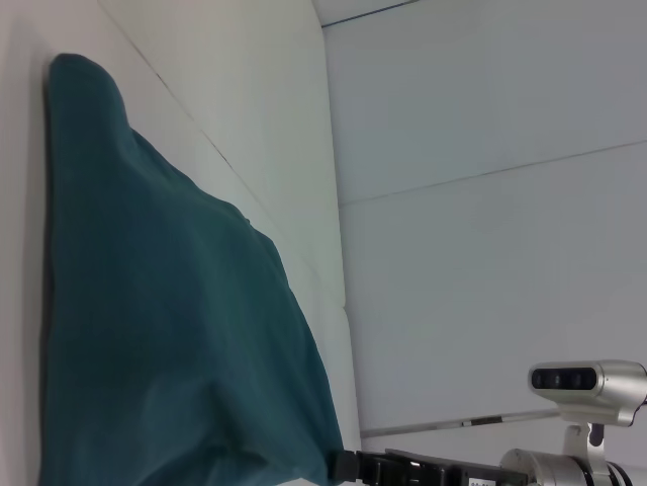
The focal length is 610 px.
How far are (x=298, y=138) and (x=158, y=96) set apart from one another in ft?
1.382

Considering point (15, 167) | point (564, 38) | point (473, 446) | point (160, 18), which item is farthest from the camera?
point (564, 38)

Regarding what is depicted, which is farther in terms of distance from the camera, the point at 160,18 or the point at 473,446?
the point at 473,446

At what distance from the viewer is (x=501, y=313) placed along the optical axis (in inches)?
35.25

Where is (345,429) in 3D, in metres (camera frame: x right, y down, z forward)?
(0.037, 0.242, 0.817)

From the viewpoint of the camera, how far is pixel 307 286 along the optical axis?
0.768m

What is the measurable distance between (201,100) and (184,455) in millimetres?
314

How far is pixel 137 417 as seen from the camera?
0.301 meters

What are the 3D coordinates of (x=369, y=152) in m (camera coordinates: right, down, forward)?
(0.092, -0.165, 1.078)

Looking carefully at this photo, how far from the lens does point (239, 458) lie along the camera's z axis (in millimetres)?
354

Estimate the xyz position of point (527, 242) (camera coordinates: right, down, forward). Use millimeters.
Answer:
(312, -6, 919)

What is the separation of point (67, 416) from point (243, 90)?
1.446 feet

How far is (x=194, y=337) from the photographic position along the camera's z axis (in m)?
0.332

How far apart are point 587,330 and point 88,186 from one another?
73.0cm

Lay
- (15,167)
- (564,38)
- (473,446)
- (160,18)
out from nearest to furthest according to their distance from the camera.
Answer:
(15,167) < (160,18) < (473,446) < (564,38)

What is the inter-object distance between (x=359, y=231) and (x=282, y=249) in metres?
0.358

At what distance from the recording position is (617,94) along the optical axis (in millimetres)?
951

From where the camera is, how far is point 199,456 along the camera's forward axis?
0.338 meters

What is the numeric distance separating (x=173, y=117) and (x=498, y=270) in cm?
60.1

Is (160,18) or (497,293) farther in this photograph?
(497,293)

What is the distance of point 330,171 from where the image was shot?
104.6 cm

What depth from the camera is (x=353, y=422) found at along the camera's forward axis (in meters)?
0.873

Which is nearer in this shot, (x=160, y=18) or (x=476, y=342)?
(x=160, y=18)
